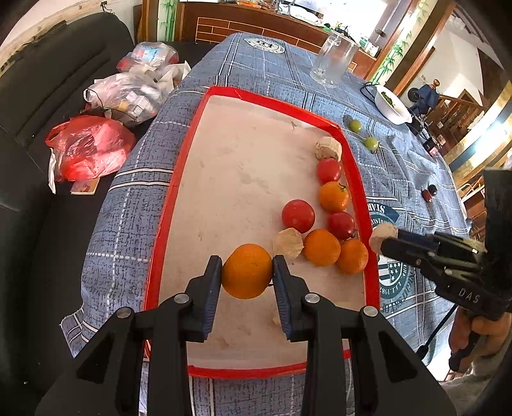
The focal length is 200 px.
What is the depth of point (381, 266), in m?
0.20
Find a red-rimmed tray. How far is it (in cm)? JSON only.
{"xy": [246, 158], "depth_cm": 21.5}
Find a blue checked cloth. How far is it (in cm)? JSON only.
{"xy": [395, 175], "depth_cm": 29.6}
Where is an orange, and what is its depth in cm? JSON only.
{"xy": [248, 269], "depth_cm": 10.8}
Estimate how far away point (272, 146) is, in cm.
23.4
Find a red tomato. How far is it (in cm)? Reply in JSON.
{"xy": [297, 214], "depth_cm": 17.0}
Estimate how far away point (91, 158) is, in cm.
42.1
